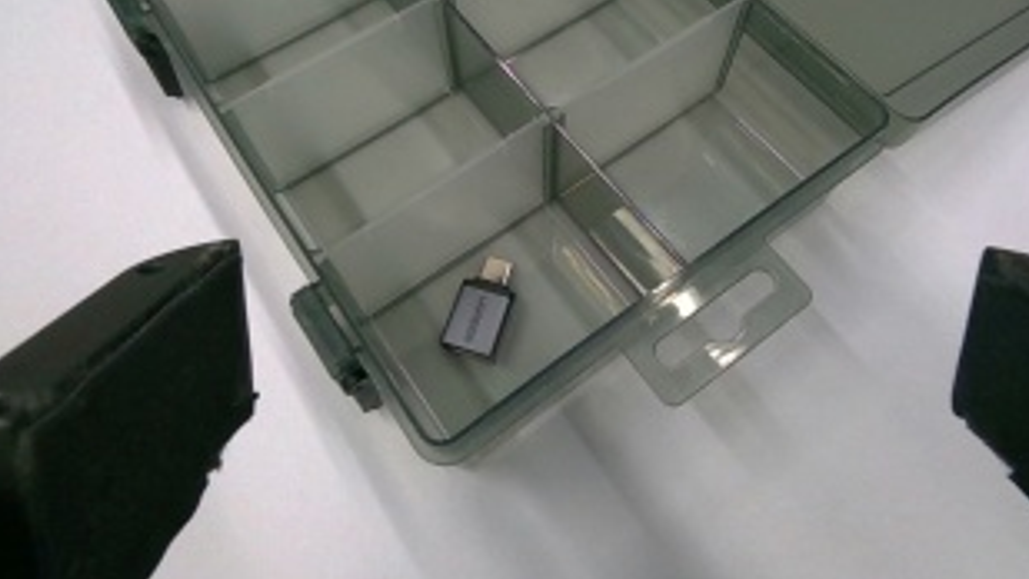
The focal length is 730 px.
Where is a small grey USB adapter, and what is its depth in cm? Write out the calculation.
Pixel: (477, 317)
Edges: (459, 298), (509, 317)
Size in the image = √((509 − 459)² + (317 − 298)²) = 53 px
Real size ≈ 1.4 cm
Distance = focal length × real size / size in the image = 730 × 1.4 / 53 = 19.3 cm
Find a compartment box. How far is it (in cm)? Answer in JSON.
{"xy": [507, 74], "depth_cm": 17.9}
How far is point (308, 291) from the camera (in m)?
0.16
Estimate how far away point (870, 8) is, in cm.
23.6
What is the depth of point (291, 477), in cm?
17.5
